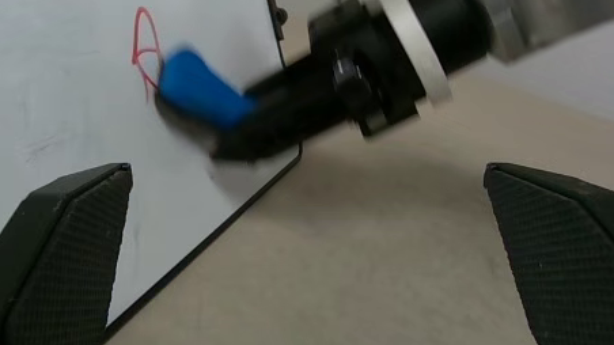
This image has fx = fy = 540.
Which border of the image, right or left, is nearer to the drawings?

left

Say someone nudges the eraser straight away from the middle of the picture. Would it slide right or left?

left

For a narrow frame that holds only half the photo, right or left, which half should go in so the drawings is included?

left

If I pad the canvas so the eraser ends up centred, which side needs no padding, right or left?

right

